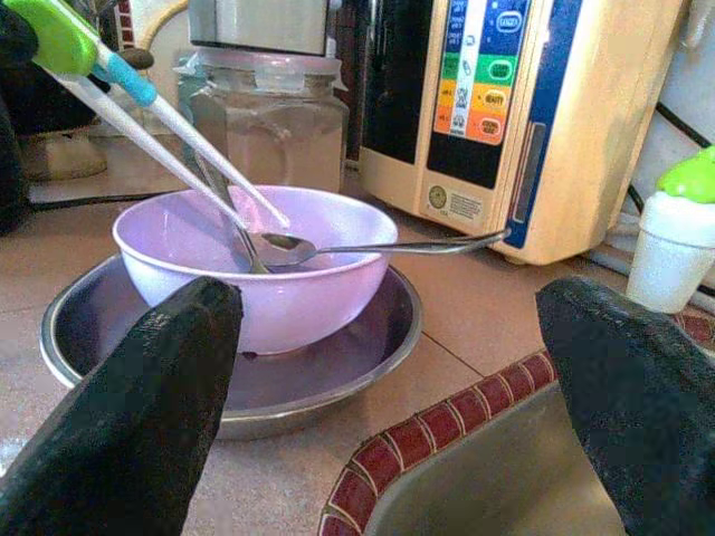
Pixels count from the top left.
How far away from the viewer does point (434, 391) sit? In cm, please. About 22.6cm
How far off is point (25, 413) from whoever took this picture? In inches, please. About 7.6in
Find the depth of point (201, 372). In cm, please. About 7.6cm
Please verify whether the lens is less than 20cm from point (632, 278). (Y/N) N
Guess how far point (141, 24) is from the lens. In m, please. About 0.682m
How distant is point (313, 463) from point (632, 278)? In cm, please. About 27.2cm
